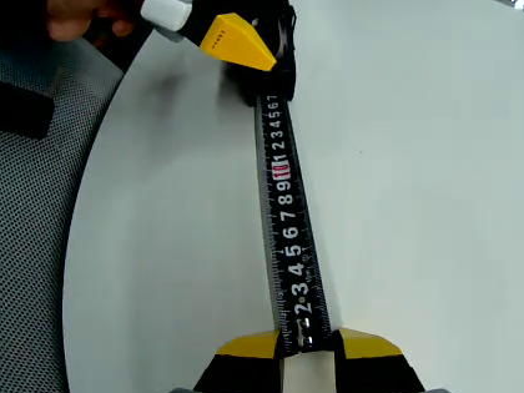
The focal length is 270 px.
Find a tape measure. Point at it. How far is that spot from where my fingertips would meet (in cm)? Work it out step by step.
Where the fingertips would meet: pixel (309, 327), depth ≈ 12.5 cm
Tape measure: pixel (293, 267), depth ≈ 12.8 cm
Ahead = object depth − fingertip depth = 12.8 − 12.5 = 0.3 cm
Right of the fingertips ≈ -0.8 cm
Down from the fingertips ≈ -3.2 cm
Distance = √(ahead² + right² + down²) = √(0.3² + (-0.8)² + (-3.2)²) = 3.3 cm
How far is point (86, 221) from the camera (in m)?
0.163
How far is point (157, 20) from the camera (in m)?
0.117
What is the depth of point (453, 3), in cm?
33.8
